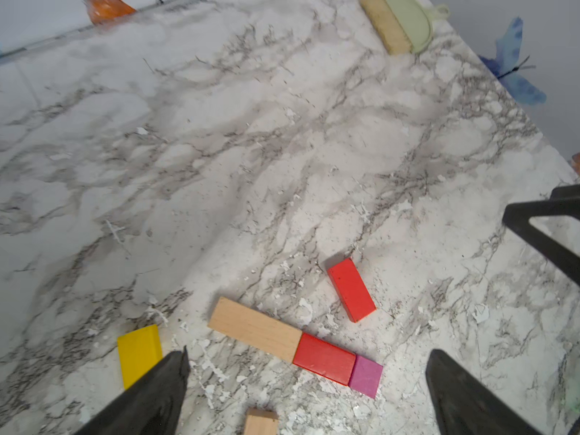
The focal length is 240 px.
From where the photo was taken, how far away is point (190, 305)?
25.4 centimetres

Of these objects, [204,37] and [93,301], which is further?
[204,37]

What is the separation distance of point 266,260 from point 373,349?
150mm

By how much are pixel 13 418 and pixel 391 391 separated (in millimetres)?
347

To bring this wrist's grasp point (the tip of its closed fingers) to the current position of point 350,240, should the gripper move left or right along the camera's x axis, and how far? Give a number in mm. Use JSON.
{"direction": "right", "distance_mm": 70}

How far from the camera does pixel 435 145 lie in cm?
34.7

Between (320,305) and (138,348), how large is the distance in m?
0.178

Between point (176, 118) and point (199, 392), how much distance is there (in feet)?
0.929

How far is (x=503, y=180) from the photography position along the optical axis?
0.346m

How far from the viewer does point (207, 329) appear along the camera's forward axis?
0.250 m

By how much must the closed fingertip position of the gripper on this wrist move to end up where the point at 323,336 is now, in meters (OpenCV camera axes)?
(0.033, 0.069, 0.167)

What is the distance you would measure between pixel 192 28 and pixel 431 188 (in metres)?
0.386

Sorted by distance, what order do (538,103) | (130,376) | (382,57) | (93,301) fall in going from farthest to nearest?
(538,103) → (382,57) → (93,301) → (130,376)

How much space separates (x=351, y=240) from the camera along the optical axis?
0.293m

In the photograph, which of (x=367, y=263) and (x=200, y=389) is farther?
(x=367, y=263)

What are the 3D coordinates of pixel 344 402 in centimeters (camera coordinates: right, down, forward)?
(5.7, 17.9, 24.7)

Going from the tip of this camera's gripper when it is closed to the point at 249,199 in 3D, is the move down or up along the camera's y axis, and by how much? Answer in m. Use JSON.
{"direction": "up", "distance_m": 0.071}

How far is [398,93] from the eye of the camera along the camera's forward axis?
0.362 m

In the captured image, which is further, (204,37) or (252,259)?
(204,37)

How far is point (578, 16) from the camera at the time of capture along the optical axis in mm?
334

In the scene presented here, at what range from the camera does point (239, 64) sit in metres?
0.339

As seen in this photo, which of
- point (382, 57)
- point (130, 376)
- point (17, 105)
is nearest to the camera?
point (130, 376)

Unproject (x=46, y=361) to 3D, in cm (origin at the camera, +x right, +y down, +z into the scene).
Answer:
(-21.9, 12.1, 22.8)

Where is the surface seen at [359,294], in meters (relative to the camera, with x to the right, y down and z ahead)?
(0.077, 0.079, 0.262)

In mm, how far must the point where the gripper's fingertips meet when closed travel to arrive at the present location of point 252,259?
185

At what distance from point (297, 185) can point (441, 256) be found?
0.203 m

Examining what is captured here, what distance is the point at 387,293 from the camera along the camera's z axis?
28.2 centimetres
